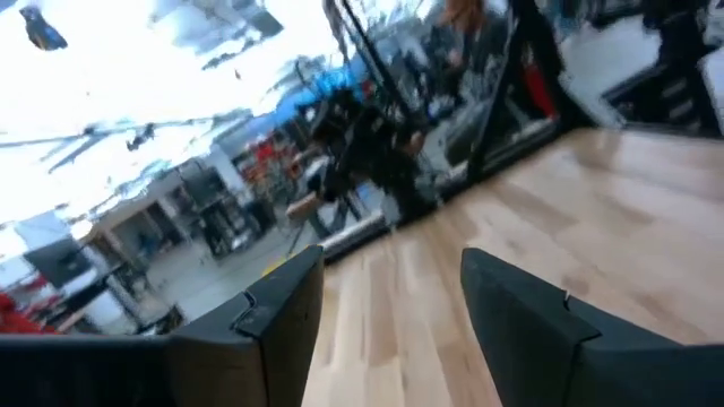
**The spot at (240, 239) farther than the spot at (661, 179) by, in centimeters? No need to be exact. Write numbers in words.**
Three hundred seventy-seven centimetres

**Distance between the spot at (103, 323) and the spot at (49, 214) please
Give it in centimeters. No need to be exact. Write numbers in words.**
One hundred twenty-six centimetres

**Would you say the spot at (49, 214) sits under 790 centimetres away from the camera? Yes or no?**
Yes

**Compute the depth of the spot at (103, 323) in camera coordinates. Give it in centimeters. No need to be exact. Write numbers in words.**
Three hundred sixty-seven centimetres

**camera to the spot at (546, 371) distance pls
Give it in centimeters. No need to be exact. Write numbers in words.**
Seven centimetres

